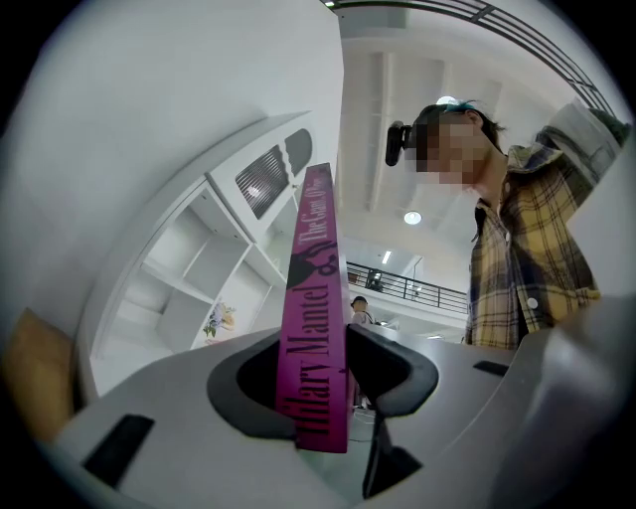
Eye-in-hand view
Q: The spot at (288, 346) or the spot at (298, 125), which one's closer?
A: The spot at (288, 346)
Q: Estimate the true distance between the spot at (298, 125) and the spot at (299, 261). Give it in cm.
A: 34.6 cm
Q: Give the depth of the spot at (299, 261) relative to the camera. Give it in cm.
A: 10.3 cm
Q: What's the distance to the spot at (225, 380) from the camera position in cm?
A: 4.4 cm
Q: Not the pixel distance, the real one: how far is the spot at (334, 308) from the spot at (225, 380) in cm?
A: 6.6 cm
Q: Looking at this photo, what's the depth of the spot at (310, 307) in cm?
A: 8.9 cm
Q: In terms of depth, which comes first from the camera: the spot at (200, 370) or the spot at (334, 308)?
A: The spot at (200, 370)
